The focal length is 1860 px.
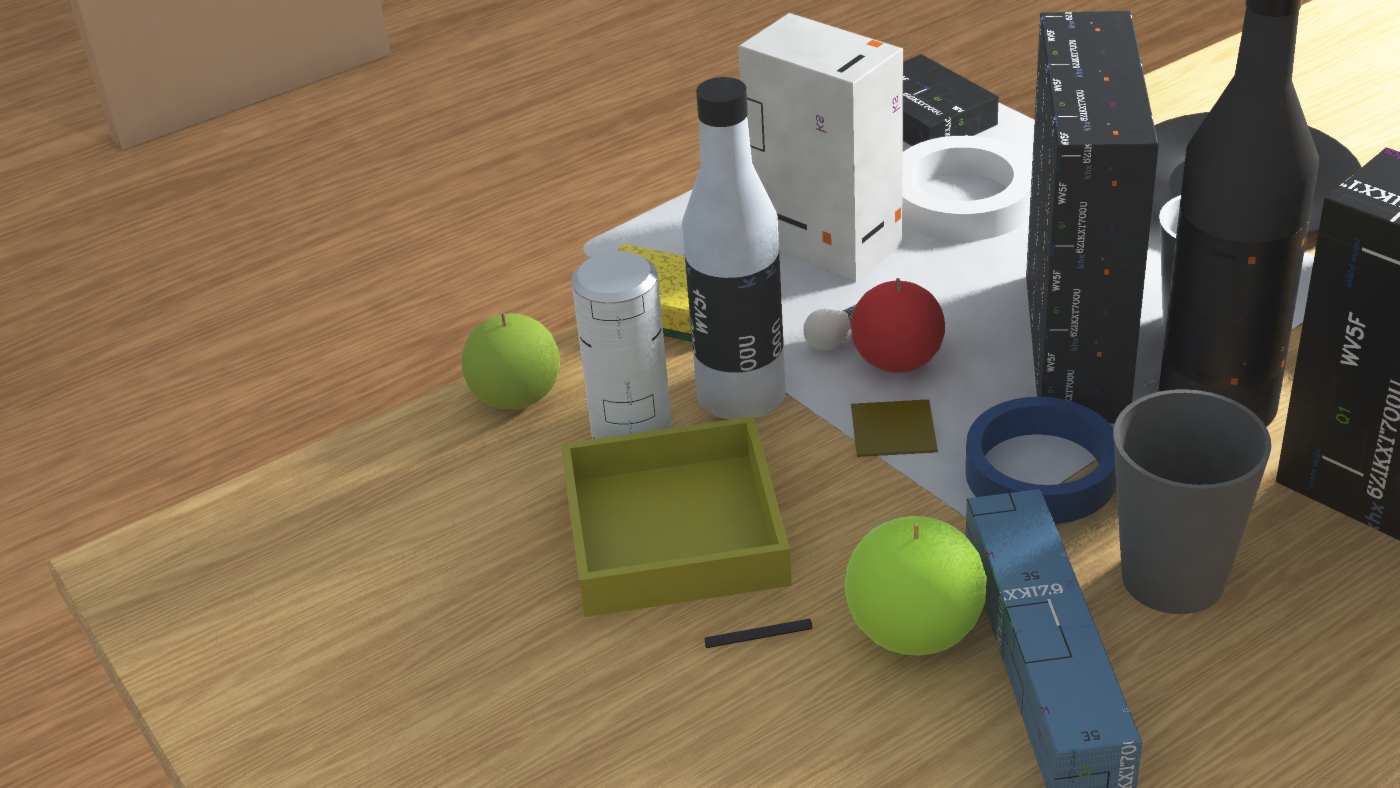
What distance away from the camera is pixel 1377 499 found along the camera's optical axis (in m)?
1.096

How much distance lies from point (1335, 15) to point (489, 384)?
33.55 inches

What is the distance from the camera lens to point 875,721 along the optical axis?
1.018 meters

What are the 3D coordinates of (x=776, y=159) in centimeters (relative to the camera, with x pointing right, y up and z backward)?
(5.5, 16.7, -132.5)

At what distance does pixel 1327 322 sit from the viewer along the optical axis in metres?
1.058

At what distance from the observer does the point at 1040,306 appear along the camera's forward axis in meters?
1.196

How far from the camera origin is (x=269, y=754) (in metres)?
1.028

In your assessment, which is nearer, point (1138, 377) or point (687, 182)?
point (1138, 377)

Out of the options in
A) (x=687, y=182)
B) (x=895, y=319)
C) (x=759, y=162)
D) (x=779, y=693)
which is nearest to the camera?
(x=779, y=693)

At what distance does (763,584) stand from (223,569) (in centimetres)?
33.6

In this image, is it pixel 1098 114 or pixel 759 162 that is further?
pixel 759 162

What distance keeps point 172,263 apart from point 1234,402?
2.372 metres

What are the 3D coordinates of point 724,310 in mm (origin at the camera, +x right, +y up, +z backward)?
(15, 53, -1171)

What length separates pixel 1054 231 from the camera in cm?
111.0

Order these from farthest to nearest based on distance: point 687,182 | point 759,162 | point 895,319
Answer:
point 687,182
point 759,162
point 895,319

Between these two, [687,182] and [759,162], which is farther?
[687,182]

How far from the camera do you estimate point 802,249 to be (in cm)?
135.7

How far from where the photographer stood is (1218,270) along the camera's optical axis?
110.6cm

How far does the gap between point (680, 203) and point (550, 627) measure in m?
0.454

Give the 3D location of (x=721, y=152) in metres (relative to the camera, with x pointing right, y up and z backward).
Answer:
(0.013, 0.145, -1.115)

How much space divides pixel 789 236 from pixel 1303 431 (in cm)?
41.0

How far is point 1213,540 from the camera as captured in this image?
3.349 feet

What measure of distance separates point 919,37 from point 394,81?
3.288 ft
